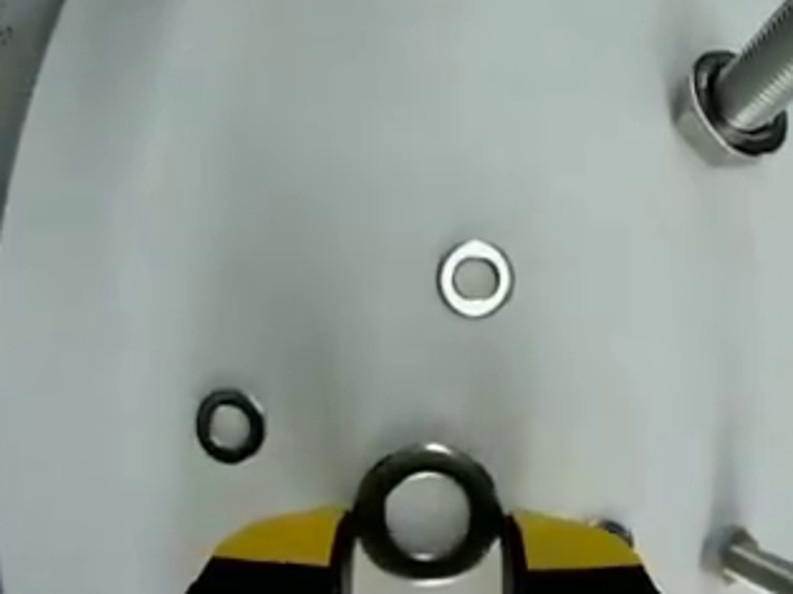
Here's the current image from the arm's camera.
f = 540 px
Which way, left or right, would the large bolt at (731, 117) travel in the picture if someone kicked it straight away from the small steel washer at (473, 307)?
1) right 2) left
1
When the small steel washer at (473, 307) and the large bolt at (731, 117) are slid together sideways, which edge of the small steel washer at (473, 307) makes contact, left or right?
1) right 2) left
1
